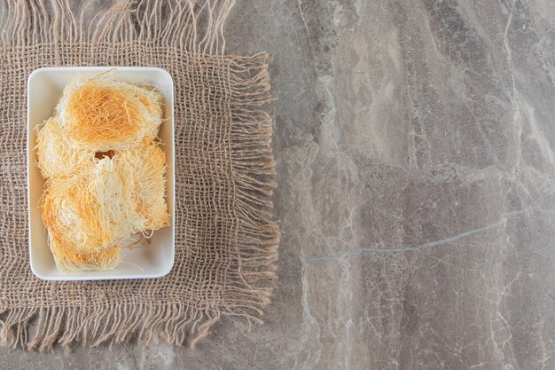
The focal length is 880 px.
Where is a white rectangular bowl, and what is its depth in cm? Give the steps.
Position in the image: (35, 182)
Opposite edges: (82, 66), (113, 278)
Apparent size = √((113 − 82)² + (278 − 66)²) = 214 px
Actual size ≈ 18.5 cm
Distance = focal length × actual size ÷ apparent size = 880 × 18.5 ÷ 214 = 76.1 cm
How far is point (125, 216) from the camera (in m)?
0.738
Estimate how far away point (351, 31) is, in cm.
86.3
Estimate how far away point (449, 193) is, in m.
0.869
